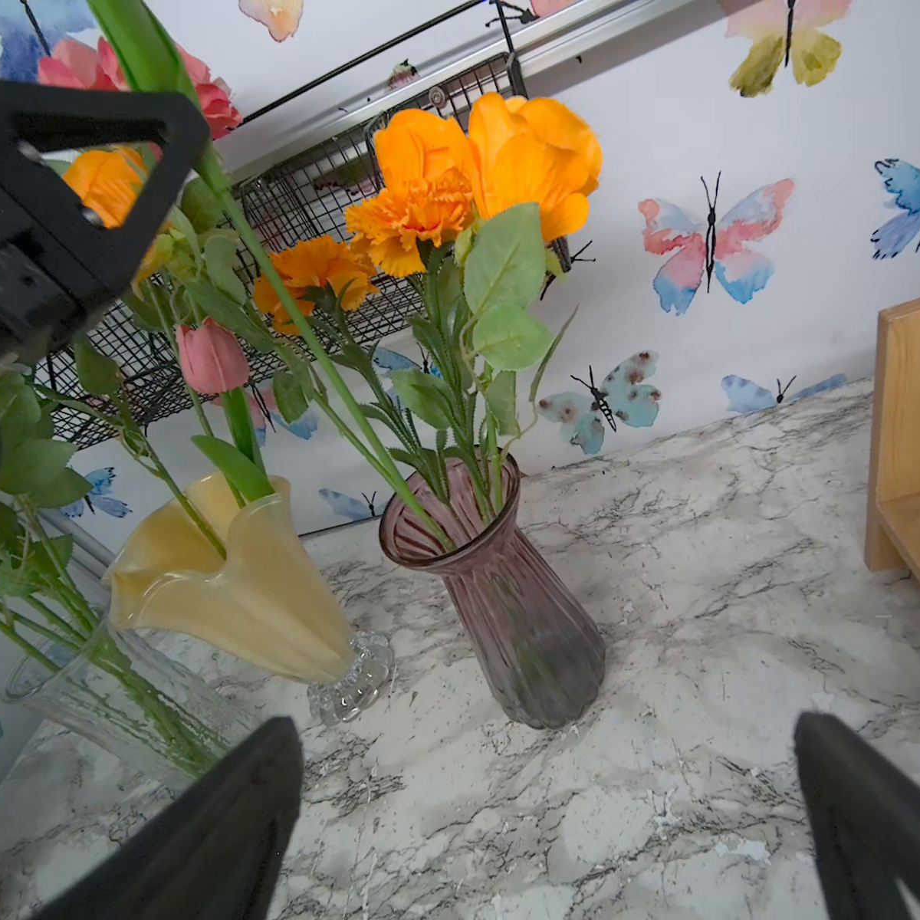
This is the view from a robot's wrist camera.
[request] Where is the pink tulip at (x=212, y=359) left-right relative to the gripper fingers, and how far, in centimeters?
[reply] 20.8 centimeters left
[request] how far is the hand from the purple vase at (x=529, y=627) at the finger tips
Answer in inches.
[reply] 11.0 inches
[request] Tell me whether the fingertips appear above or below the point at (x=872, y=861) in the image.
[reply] above
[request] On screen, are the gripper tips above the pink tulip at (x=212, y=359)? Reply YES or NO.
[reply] NO
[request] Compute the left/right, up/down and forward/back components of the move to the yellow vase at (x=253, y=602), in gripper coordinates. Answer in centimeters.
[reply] 21.1 centimeters left, 17.1 centimeters down and 23.0 centimeters forward
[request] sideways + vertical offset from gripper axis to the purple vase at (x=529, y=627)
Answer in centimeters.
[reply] 0.7 centimeters left and 17.8 centimeters down
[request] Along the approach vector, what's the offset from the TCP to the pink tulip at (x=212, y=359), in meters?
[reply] 0.252 meters
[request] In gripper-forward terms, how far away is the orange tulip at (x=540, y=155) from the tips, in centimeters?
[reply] 21.1 centimeters
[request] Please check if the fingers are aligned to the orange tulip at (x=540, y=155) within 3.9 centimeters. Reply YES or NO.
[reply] NO
